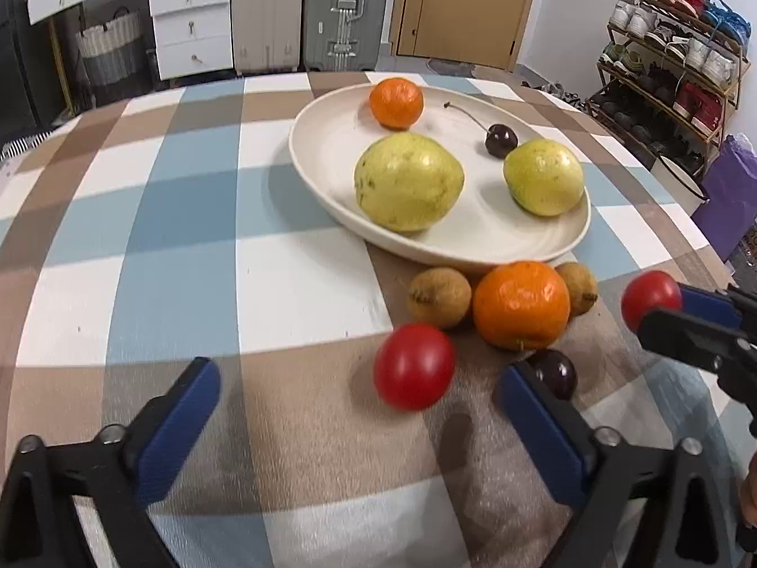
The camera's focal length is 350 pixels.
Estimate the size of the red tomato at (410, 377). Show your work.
Actual span ≈ 3.2 cm
Edges: (399, 410), (429, 324)
Span in the image = √((429 - 399)² + (410 - 324)²) = 91 px
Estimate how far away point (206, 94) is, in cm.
28.6
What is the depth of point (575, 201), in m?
0.180
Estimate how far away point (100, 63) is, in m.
0.993
